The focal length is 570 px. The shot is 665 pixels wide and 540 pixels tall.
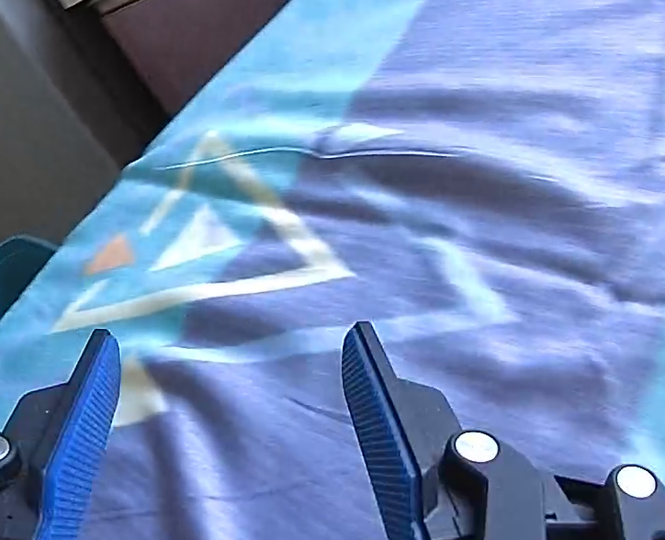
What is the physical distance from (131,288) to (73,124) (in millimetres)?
529

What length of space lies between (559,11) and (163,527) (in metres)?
0.297

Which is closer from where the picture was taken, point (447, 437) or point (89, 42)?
point (447, 437)

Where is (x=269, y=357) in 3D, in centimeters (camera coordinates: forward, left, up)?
(20.0, 2.2, -3.1)

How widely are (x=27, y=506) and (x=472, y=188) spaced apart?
0.608 ft

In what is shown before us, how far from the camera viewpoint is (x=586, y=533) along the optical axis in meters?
0.074

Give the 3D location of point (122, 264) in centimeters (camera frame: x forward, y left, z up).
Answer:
(27.1, 10.5, 0.1)

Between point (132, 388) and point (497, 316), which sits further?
point (132, 388)

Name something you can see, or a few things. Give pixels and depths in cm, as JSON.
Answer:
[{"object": "tablecloth", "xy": [545, 211], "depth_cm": 19.1}]

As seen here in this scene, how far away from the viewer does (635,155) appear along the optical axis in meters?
0.190

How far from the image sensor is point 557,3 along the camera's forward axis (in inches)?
10.45

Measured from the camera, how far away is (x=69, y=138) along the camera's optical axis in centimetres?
70.2

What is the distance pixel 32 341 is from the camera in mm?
259

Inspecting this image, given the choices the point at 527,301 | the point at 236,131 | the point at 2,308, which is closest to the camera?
the point at 527,301

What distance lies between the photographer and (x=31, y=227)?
919 mm

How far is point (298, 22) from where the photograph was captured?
37.0cm

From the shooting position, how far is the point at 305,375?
19.0 cm

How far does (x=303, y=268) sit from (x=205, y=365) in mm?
54
